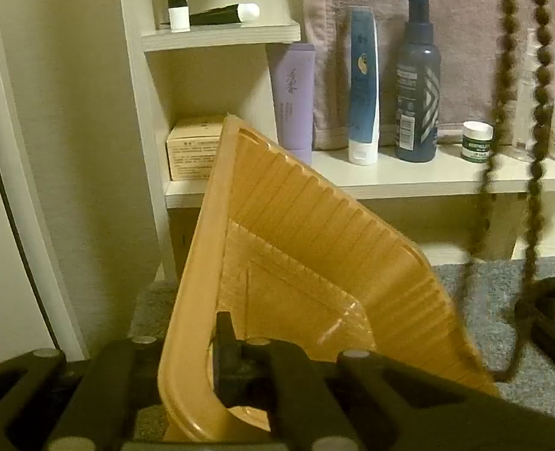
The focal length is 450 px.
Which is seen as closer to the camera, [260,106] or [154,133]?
[154,133]

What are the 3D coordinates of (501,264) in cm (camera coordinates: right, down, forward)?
(23.0, 4.1, 41.2)

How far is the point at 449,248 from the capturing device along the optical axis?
0.457m

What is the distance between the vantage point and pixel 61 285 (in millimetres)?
480

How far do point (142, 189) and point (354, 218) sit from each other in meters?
0.231

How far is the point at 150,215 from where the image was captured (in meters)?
0.475

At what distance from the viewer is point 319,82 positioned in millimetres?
397

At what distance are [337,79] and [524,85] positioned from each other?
7.66 inches

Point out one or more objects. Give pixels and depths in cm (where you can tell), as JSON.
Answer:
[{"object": "bead necklace", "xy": [505, 80]}, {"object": "orange plastic tray", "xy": [312, 264], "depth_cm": 37.2}]

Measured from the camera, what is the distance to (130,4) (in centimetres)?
28.1

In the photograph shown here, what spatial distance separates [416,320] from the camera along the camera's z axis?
1.103ft

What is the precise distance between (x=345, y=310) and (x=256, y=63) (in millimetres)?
239

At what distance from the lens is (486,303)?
368 millimetres

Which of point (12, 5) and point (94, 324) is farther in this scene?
point (94, 324)

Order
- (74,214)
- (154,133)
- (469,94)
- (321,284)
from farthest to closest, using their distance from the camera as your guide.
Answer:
(74,214)
(469,94)
(321,284)
(154,133)

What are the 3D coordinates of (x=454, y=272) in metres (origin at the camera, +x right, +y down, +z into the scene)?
(0.173, 0.046, 0.408)

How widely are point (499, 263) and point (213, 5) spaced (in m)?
0.373

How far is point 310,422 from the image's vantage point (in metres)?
0.065
